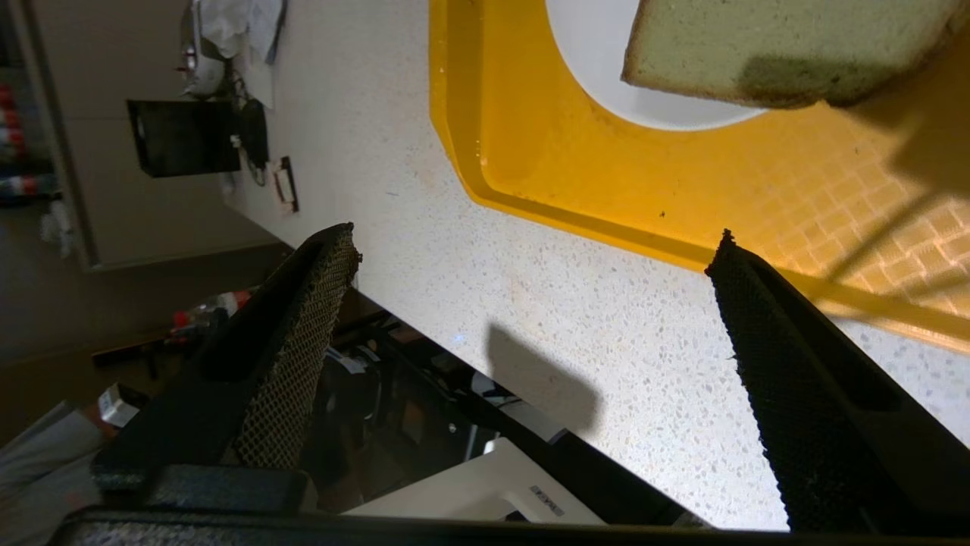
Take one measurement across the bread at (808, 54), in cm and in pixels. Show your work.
Real span ≈ 13.0 cm
Edges: (625, 54), (933, 54)
Span in pixels = 933 - 625 = 308 px
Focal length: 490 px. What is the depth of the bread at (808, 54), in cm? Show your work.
Depth = focal length * real span / span in pixels = 490 * 13.0 / 308 = 20.7 cm
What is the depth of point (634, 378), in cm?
34.4
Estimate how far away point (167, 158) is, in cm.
93.6
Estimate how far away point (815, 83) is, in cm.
19.5
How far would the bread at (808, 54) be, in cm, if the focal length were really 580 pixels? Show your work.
Depth = focal length * real span / span in pixels = 580 * 13.0 / 308 = 24.5 cm
